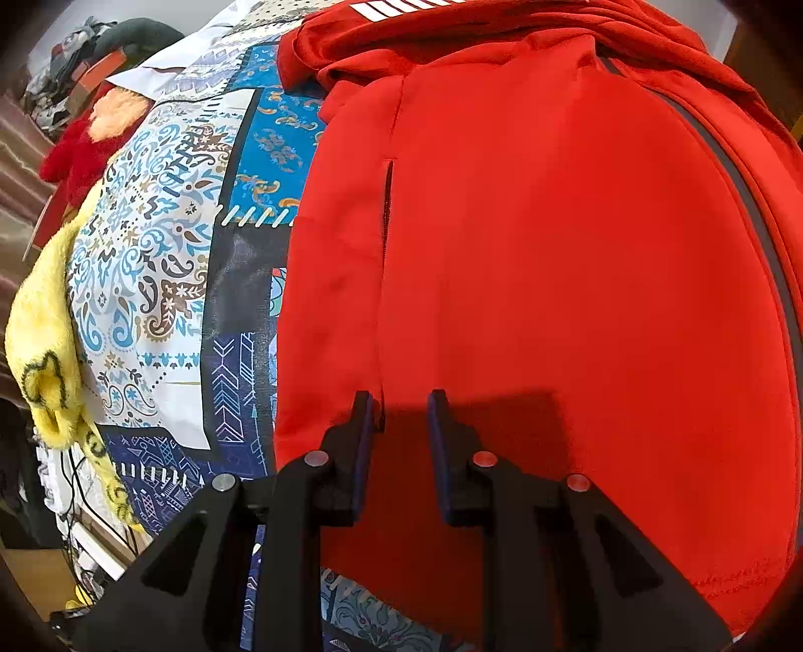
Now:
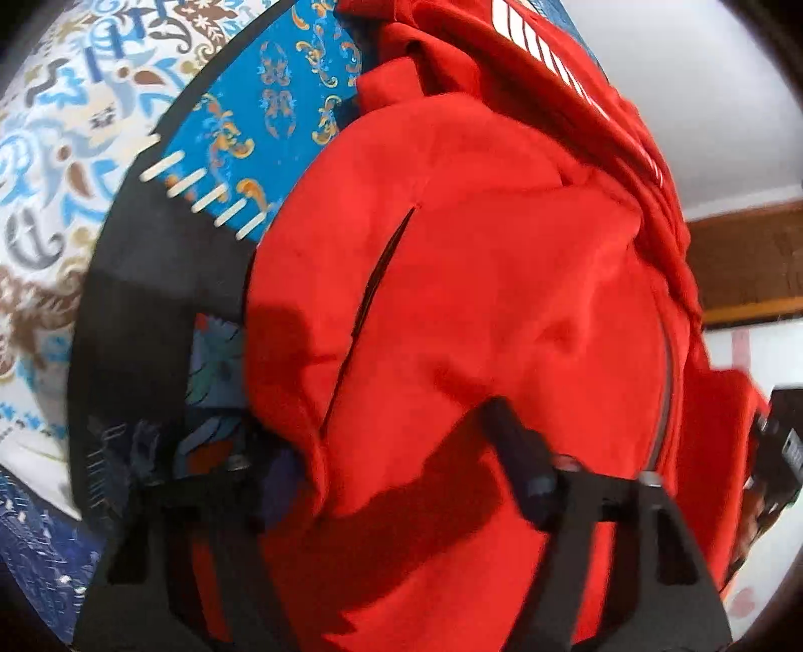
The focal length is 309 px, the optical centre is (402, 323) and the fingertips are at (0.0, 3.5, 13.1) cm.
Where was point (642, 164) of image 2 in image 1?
[557, 1]
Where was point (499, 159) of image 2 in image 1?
[430, 93]
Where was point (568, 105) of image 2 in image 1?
[466, 15]
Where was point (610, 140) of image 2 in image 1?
[518, 6]
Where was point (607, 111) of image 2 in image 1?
out of view
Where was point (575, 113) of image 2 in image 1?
[477, 14]
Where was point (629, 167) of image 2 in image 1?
[553, 11]
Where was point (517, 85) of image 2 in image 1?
[422, 36]
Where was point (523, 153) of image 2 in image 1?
[447, 75]
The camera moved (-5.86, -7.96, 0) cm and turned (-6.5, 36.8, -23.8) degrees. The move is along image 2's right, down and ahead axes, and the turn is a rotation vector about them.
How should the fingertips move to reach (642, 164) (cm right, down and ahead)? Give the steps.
In image 1: (557, 1)
Lens distortion: too large to triangulate
Estimated depth ≈ 15.5 cm
Right of the camera ≈ 18.0 cm
Down from the camera ≈ -11.9 cm
Offset = (right, down, depth) - fingertips = (18.0, -11.9, 15.5) - (0.0, 3.5, 13.1) = (18.0, -15.4, 2.4) cm
Would the fingertips close on that exact spot? no
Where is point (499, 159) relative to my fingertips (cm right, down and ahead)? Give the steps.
In image 1: (430, 93)
Lens distortion: too large to triangulate
Estimated depth ≈ 13.6 cm
Right of the camera ≈ 4.9 cm
Down from the camera ≈ -8.4 cm
Offset = (right, down, depth) - fingertips = (4.9, -8.4, 13.6) - (0.0, 3.5, 13.1) = (4.9, -11.9, 0.5) cm
Would the fingertips close on that exact spot? no
